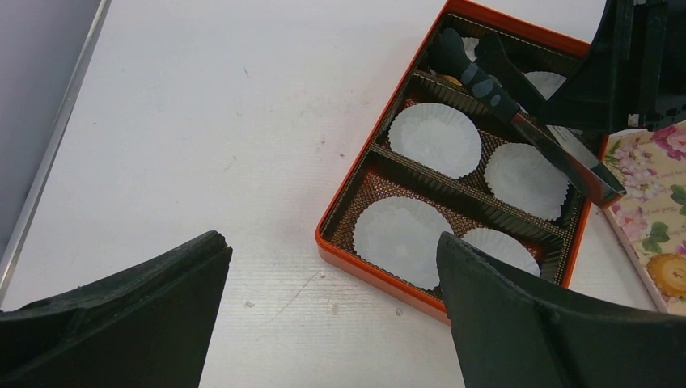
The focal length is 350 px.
**Give me the fingertip distance to the orange cookie @ column 665, row 264.**
14.1 inches.

